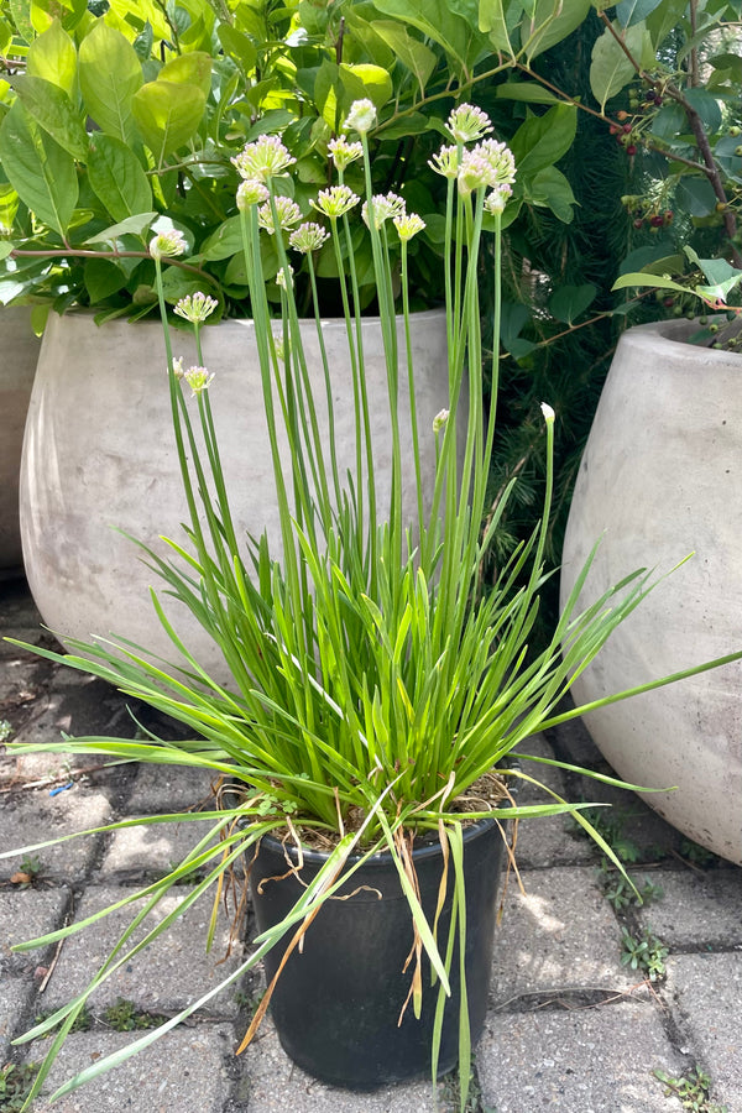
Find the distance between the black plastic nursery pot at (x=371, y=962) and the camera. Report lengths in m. 1.038 meters from the camera.
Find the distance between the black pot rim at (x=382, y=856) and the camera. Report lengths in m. 0.999 meters from the camera.
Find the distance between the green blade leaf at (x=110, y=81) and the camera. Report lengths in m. 1.120 meters from the camera.
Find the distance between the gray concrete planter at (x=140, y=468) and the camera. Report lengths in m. 1.352 meters from the camera.
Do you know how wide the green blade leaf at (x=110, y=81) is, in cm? Best guess: 4.5 centimeters.
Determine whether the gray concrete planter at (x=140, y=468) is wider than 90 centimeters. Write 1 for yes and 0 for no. 0
